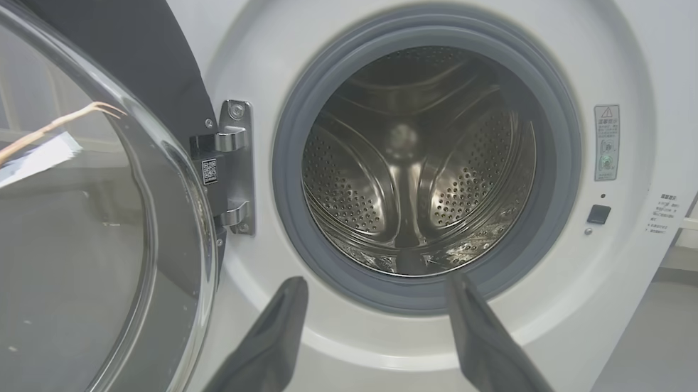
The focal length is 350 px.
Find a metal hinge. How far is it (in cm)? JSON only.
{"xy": [219, 150], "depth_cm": 31.5}
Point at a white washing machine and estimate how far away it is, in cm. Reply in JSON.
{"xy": [473, 125], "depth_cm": 69.2}
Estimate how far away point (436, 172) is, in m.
0.735
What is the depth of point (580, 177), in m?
0.381
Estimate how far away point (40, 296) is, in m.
0.192
